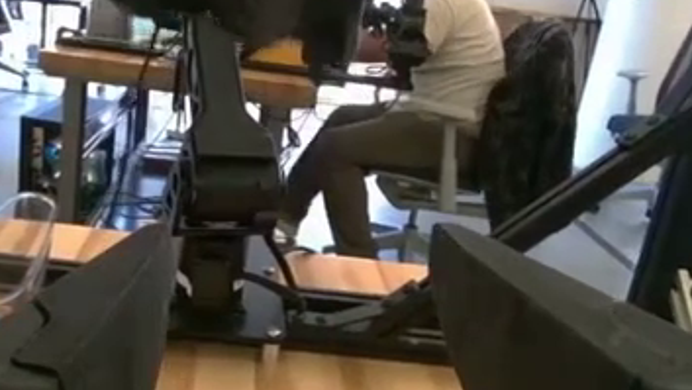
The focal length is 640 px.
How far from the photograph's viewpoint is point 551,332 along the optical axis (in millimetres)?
78

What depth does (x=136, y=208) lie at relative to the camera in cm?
241.9

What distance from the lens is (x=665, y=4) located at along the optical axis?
12.482ft

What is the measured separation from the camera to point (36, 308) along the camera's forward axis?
70mm

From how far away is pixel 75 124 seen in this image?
5.759ft

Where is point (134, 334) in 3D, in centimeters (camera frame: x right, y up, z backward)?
(-2.7, -1.8, -8.0)

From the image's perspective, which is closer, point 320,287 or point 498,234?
point 498,234

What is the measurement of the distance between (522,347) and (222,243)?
43.0 cm

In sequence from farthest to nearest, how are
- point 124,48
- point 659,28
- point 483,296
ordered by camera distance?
1. point 659,28
2. point 124,48
3. point 483,296

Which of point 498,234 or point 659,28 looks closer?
point 498,234

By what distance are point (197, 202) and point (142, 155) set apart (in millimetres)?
2349

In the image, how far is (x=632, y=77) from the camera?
3900 mm

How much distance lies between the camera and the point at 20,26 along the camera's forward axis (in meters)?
3.695

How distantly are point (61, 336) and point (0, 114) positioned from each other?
161.65 inches

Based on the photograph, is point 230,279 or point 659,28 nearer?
point 230,279

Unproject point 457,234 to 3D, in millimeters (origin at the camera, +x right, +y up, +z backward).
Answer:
(17, -6, -102)

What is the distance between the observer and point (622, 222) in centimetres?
368.6

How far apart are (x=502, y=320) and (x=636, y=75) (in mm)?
4203

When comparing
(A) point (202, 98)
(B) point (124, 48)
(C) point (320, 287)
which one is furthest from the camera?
(B) point (124, 48)

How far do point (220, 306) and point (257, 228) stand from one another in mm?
71

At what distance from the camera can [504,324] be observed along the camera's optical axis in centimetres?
8.7

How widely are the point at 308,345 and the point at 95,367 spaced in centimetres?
46.9

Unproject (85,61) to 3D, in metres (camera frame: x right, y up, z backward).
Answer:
(-0.702, 0.358, -1.611)
